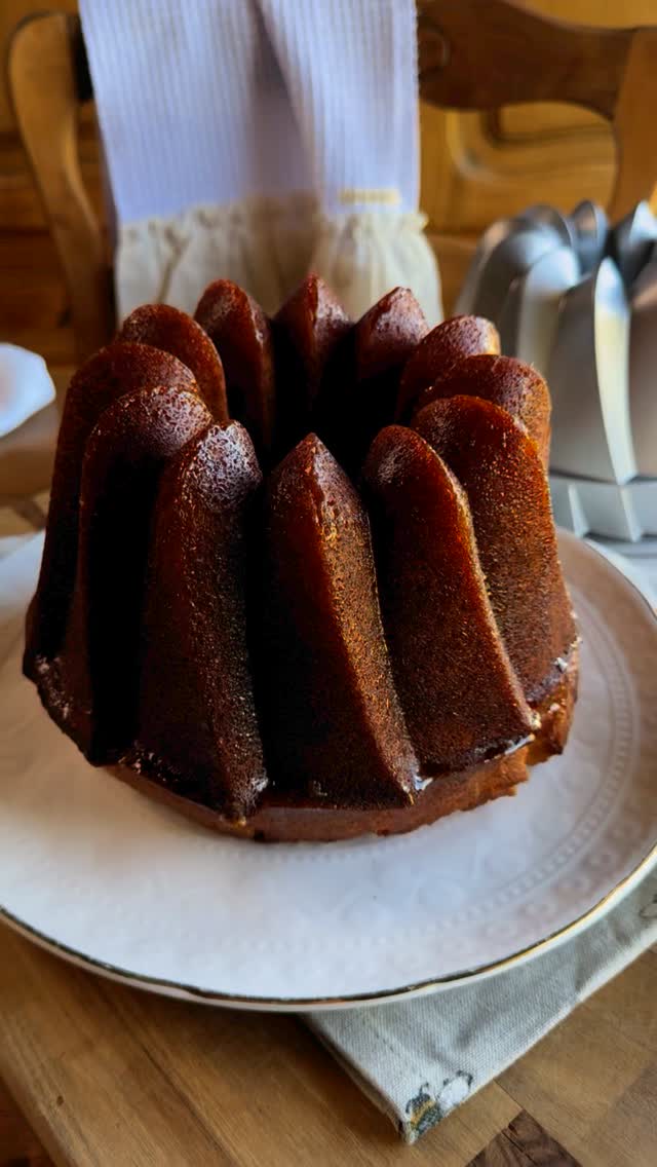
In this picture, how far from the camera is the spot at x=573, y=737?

54.6 cm

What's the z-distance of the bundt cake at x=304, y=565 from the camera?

46.5 cm

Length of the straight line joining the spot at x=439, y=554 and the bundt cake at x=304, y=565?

4.9 cm

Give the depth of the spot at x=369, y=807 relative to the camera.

48.8 cm

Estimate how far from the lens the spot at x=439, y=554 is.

47.7 cm

